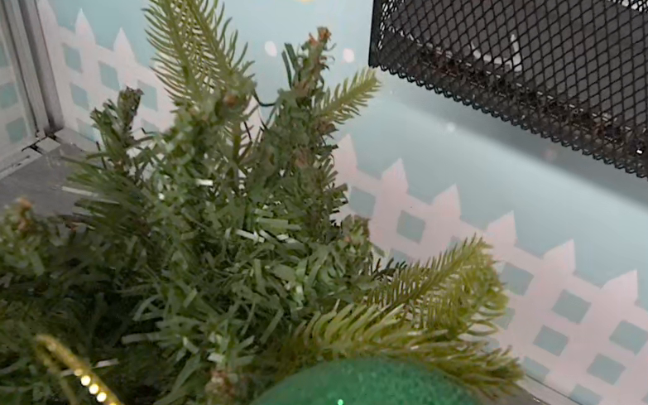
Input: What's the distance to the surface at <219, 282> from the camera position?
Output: It's 15.6 centimetres away.
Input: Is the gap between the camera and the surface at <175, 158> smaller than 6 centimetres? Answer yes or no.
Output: No.
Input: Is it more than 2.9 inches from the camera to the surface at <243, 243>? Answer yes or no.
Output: Yes.
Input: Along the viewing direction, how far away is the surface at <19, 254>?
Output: Looks like 14.5 centimetres.
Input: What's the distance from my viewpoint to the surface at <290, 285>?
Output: 14.5 centimetres or so.
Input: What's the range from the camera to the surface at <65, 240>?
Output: It's roughly 15.9 centimetres from the lens.
